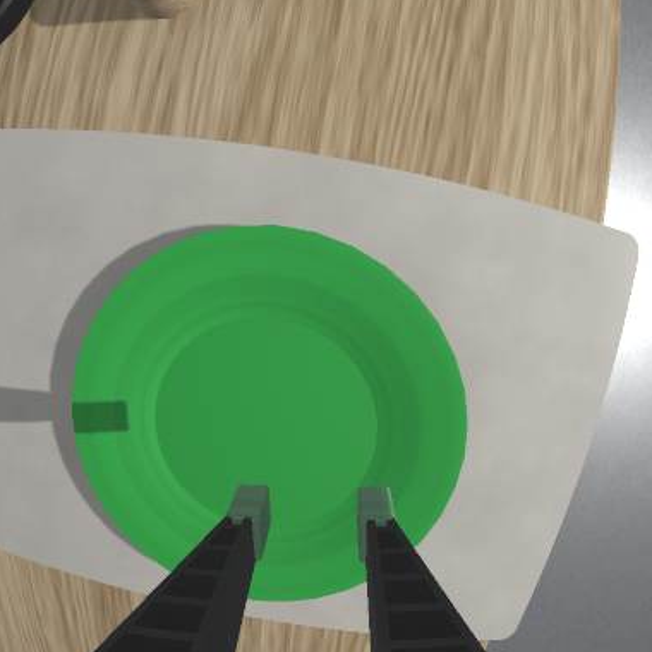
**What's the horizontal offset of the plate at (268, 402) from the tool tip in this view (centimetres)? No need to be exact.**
Left by 3 cm

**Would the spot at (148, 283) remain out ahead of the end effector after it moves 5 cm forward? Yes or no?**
Yes

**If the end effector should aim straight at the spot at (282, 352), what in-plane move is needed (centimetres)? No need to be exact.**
Left by 2 cm and up by 3 cm

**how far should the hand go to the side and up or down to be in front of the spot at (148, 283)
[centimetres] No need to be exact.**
Left by 8 cm and up by 7 cm

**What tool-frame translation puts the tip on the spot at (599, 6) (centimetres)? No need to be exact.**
Right by 15 cm, up by 23 cm and forward by 10 cm

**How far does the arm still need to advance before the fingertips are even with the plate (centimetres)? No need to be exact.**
9 cm

